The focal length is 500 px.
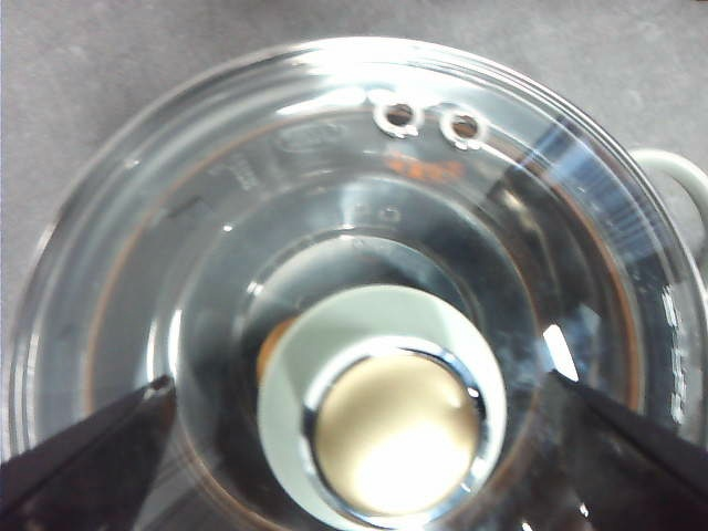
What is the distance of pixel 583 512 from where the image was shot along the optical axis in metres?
0.09

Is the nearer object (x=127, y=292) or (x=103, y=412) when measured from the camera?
(x=103, y=412)

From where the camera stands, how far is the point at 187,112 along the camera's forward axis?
0.564 ft

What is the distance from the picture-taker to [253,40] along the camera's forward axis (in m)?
0.32

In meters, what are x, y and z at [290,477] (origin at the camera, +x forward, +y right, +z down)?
(0.141, -0.022, 0.060)

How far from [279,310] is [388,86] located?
0.14 metres

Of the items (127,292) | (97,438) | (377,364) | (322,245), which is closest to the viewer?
(97,438)

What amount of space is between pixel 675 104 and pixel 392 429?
1.072 feet

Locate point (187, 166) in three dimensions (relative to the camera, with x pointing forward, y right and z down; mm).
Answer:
(181, -65, -35)

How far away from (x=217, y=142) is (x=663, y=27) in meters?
0.32

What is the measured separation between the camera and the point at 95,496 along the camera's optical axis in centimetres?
7.9

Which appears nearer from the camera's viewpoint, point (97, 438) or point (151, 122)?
point (97, 438)

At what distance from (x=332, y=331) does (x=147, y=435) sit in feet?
0.17

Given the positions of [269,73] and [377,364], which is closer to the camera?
[377,364]

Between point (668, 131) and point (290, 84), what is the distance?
276mm

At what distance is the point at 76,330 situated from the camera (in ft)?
0.57

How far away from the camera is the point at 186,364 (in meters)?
0.24

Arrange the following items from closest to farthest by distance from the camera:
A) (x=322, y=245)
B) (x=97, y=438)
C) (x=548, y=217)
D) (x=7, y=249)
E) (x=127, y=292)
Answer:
(x=97, y=438) < (x=127, y=292) < (x=548, y=217) < (x=322, y=245) < (x=7, y=249)

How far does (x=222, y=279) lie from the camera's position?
248 mm

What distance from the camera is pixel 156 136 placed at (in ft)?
0.56

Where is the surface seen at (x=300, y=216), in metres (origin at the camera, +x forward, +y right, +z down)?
(0.251, -0.034, -0.024)

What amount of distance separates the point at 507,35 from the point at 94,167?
270 millimetres

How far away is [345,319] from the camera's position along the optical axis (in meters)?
0.13
